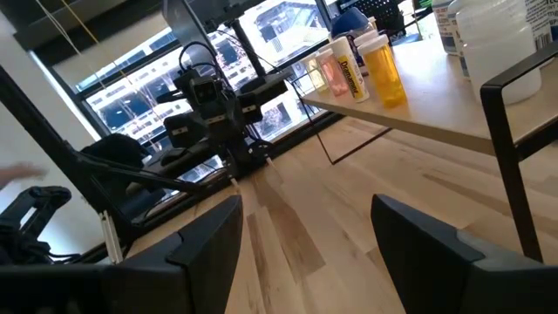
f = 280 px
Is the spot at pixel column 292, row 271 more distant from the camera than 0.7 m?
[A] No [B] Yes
A
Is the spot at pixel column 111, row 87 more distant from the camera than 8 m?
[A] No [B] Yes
A
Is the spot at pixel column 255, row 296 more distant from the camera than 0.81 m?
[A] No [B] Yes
A
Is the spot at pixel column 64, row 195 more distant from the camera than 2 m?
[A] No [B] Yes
A
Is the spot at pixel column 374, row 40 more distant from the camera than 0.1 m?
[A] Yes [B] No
A
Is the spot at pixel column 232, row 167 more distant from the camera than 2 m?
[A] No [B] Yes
A
